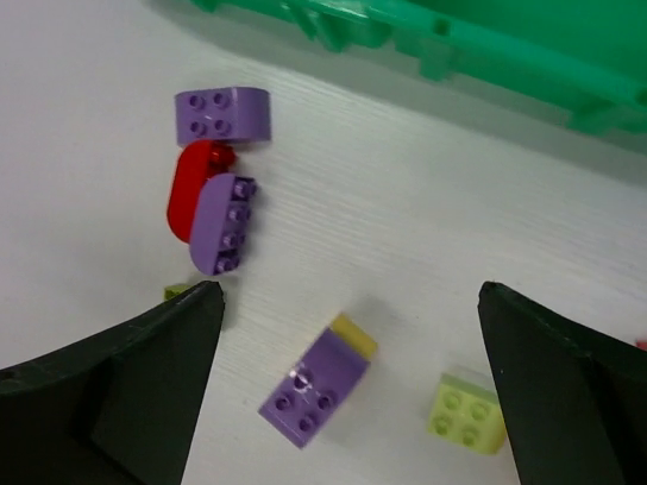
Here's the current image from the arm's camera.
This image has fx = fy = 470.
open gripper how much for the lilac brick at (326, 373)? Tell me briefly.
Somewhere near 30 mm.
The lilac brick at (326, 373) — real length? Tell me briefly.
close to 57 mm
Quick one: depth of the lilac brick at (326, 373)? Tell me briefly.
About 242 mm.
